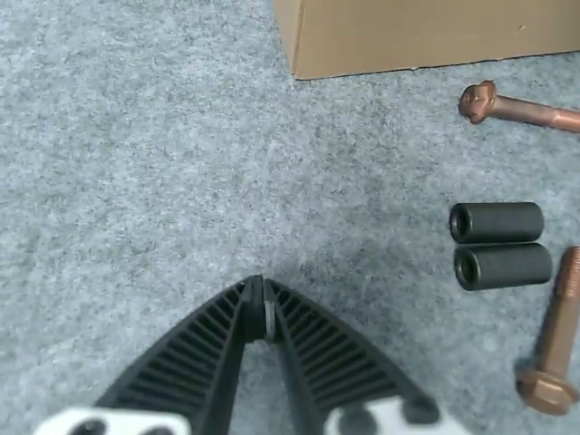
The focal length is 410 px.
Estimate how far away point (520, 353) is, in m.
0.169
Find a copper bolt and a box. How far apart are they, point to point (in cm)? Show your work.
Copper bolt: at (480, 101), depth ~ 19.9 cm
Box: at (331, 36), depth ~ 19.0 cm
Difference across the image ~ 7.9 cm
Depth difference = 19.9 - 19.0 = 0.9 cm
Straight-line distance = sqrt(difference across the image**2 + depth difference**2) = sqrt(7.9**2 + 0.9**2) = 8.0 cm
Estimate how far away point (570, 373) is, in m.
0.168
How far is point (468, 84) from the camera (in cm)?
22.2
